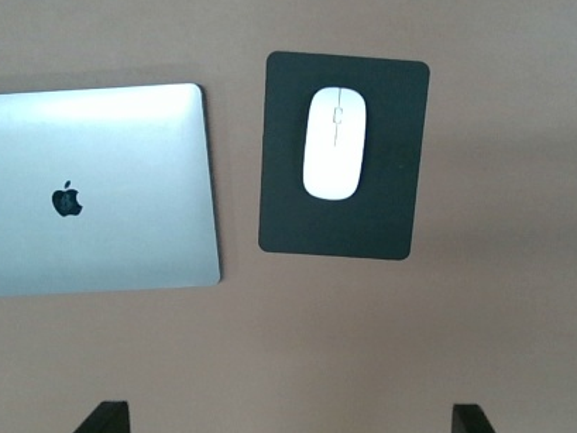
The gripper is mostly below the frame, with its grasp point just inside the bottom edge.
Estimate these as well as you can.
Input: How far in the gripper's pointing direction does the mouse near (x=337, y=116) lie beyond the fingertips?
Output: 38.8 cm
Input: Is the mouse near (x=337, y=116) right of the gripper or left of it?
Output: right
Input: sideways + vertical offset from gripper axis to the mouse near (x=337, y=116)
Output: 2.3 cm to the right, 13.5 cm up
